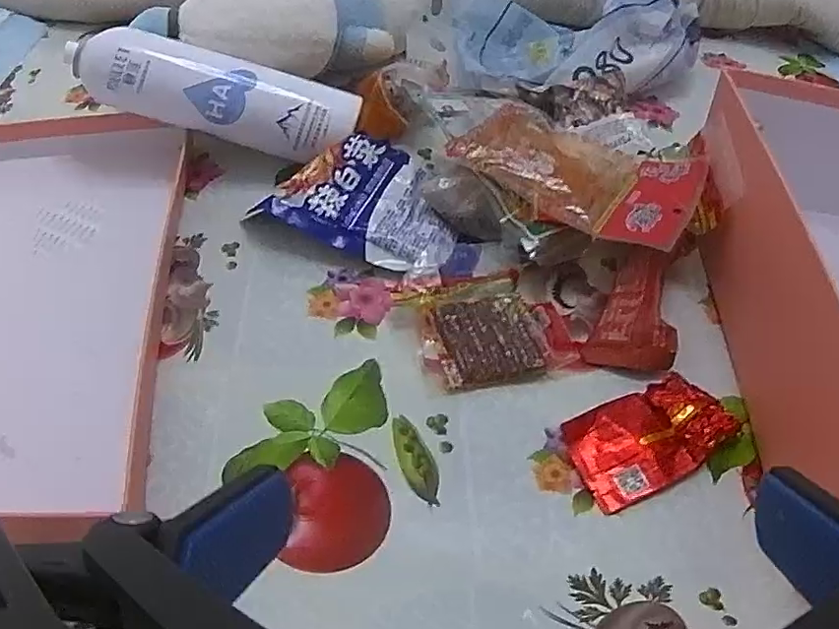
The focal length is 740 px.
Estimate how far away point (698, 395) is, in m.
0.41
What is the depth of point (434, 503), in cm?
35.5
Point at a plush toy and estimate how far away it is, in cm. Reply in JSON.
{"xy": [343, 16], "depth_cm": 56.2}
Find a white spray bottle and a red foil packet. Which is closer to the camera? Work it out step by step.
White spray bottle: pixel (146, 73), depth: about 44.2 cm
Red foil packet: pixel (638, 442), depth: about 38.6 cm
Compare the depths: 38.6 < 44.2
Closer to the camera: red foil packet
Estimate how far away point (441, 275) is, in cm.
46.8
